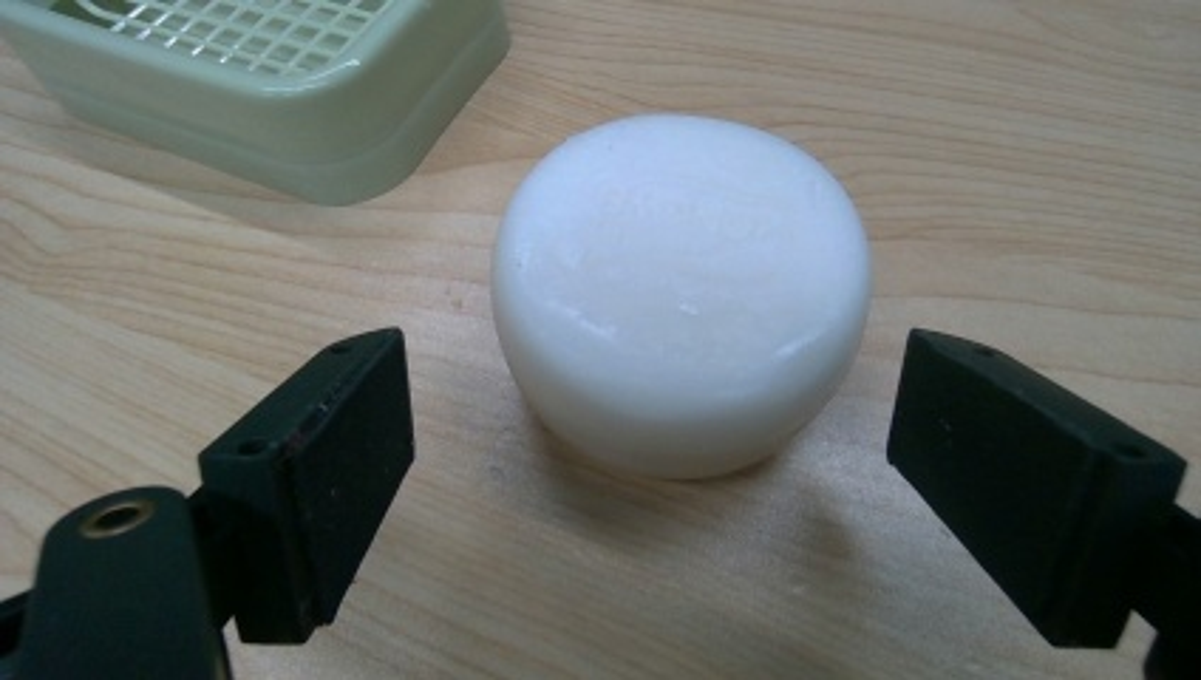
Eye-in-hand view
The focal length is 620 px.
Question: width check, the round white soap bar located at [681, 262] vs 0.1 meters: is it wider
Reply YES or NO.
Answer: NO

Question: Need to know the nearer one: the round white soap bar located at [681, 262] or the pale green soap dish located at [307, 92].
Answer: the round white soap bar

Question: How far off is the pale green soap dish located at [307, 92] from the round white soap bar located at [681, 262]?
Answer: 3.6 inches

